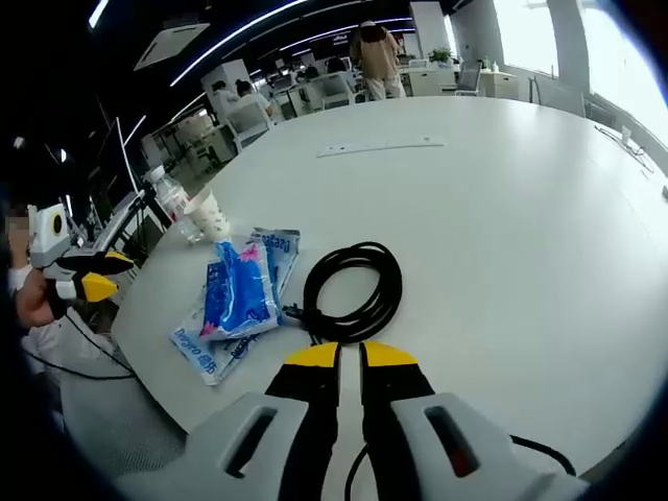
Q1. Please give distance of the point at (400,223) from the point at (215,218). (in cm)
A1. around 30.6 centimetres

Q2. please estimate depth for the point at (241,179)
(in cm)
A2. around 56.0 centimetres

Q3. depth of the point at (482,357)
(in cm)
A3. around 13.8 centimetres

